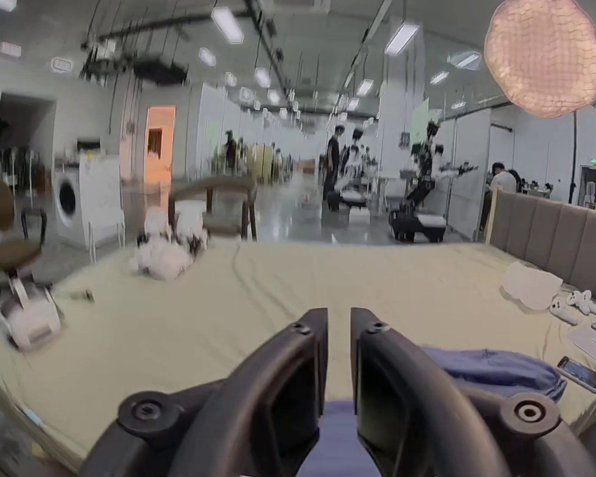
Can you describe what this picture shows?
A dark two-fingered gripper is over a pale yellow covered surface with blue cloth on it, in a large bright room with people, robots and a washing machine in the background.
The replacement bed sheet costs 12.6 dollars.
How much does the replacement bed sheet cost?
The replacement bed sheet costs 12.6 dollars.
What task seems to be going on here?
Handling blue cloth on a bed
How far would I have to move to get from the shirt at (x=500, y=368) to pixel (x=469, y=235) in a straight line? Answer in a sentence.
The 3D distance between the shirt at (x=500, y=368) and pixel (x=469, y=235) comes to 10.0 feet.
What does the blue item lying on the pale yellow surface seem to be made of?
It seems to be made of fabric.
